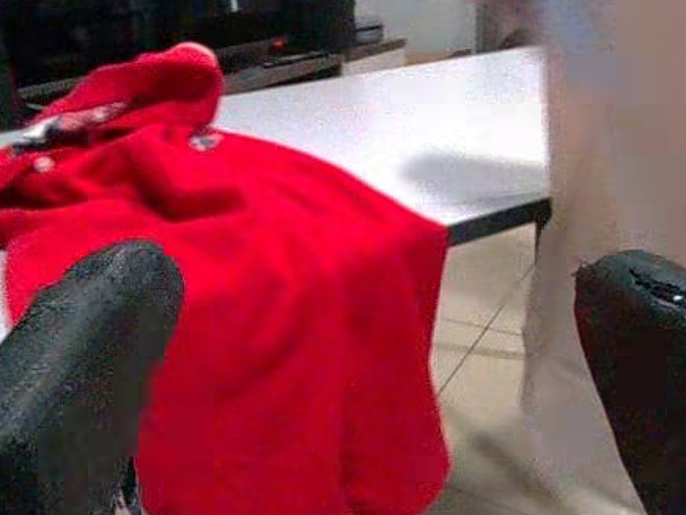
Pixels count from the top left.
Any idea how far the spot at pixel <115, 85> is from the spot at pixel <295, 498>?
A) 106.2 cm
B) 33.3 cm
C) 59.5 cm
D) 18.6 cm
B)
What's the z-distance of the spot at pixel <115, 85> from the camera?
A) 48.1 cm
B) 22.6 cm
A)
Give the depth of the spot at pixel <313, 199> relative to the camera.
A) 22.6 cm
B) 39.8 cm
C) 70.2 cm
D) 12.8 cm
B)
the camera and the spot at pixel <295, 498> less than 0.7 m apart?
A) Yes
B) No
A)
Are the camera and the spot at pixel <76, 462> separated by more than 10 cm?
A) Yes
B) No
B)
